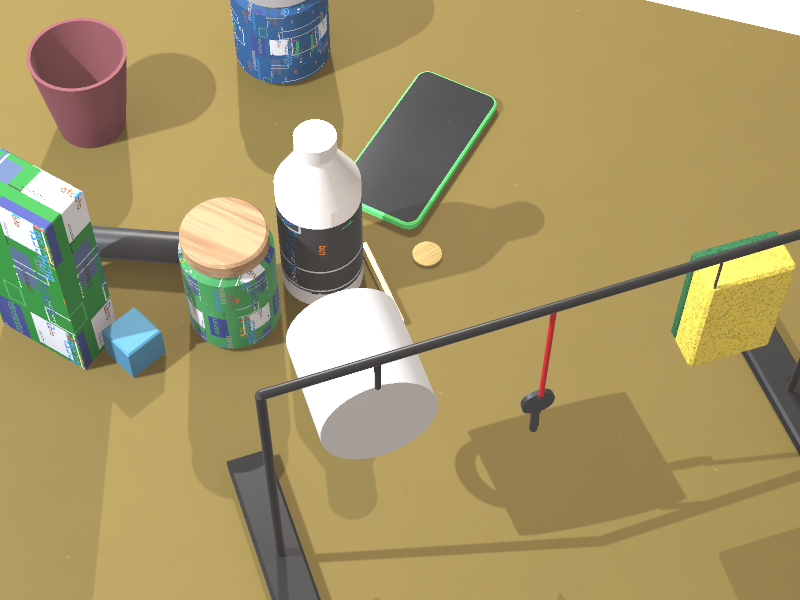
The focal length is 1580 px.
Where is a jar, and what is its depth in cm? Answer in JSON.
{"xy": [229, 272], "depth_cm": 108.5}
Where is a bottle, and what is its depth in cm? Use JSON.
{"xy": [319, 215], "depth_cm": 109.7}
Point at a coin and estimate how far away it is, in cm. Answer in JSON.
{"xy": [427, 254], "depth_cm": 121.4}
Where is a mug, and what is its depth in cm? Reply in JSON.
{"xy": [354, 396], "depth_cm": 92.9}
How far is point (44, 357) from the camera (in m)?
1.16
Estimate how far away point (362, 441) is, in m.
0.97
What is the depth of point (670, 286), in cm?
120.0
